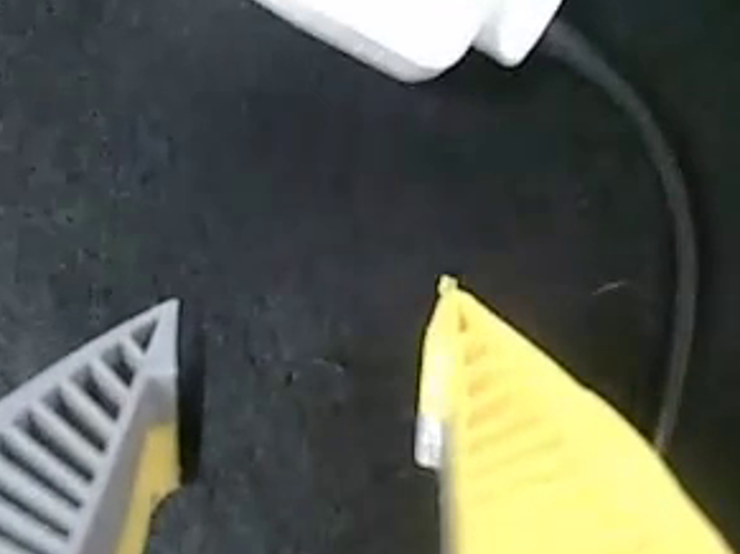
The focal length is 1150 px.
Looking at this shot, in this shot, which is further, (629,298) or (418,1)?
(629,298)

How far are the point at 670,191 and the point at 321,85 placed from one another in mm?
48

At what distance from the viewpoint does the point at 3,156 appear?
5.83 inches

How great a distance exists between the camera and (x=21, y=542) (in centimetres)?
9.1

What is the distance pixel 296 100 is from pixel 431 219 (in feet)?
0.079

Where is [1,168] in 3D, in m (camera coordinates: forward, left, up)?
(0.148, 0.049, 0.014)

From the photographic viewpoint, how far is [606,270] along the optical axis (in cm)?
16.0

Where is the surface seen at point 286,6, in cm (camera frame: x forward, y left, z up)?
(14.0, 1.0, 3.3)

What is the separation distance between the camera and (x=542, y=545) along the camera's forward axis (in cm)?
9.6

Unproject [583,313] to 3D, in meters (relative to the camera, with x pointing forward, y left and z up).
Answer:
(0.160, -0.028, -0.005)

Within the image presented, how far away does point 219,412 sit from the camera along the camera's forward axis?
0.517 ft

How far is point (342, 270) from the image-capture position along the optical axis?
0.156m

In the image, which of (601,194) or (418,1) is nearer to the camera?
(418,1)

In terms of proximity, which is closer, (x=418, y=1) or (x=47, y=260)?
(x=418, y=1)

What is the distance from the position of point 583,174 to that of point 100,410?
7.7 centimetres

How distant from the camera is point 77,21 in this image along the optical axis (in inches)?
5.74

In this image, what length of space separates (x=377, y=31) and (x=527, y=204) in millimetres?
37

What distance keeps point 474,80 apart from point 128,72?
1.80 inches

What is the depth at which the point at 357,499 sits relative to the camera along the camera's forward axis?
0.162 metres

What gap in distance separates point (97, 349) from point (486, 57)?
0.223ft

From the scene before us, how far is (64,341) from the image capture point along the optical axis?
0.154 meters
